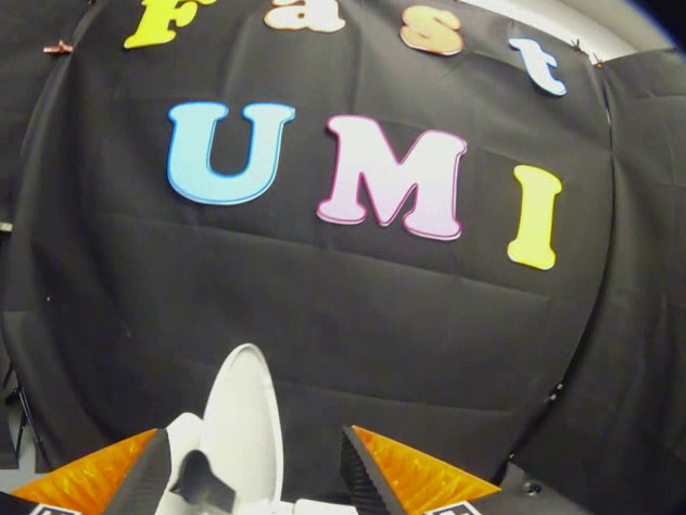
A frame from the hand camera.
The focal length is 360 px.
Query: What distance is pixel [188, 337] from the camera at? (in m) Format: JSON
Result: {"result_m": 0.820}
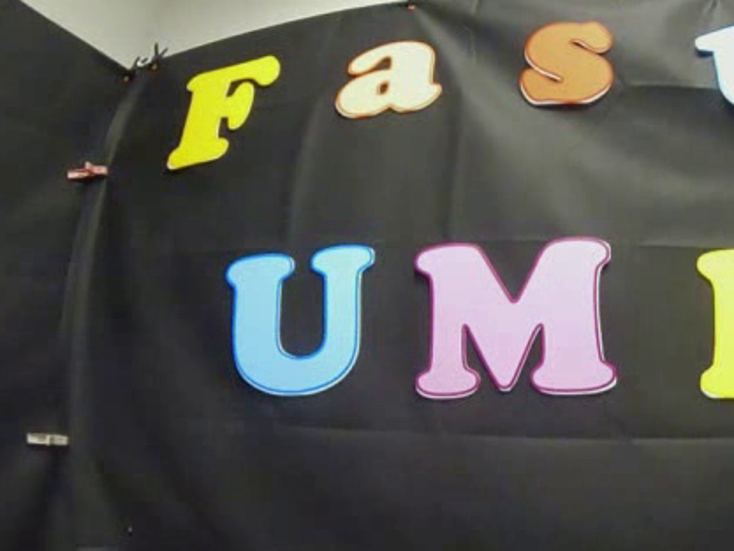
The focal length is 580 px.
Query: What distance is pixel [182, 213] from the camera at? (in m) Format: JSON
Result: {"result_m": 1.340}
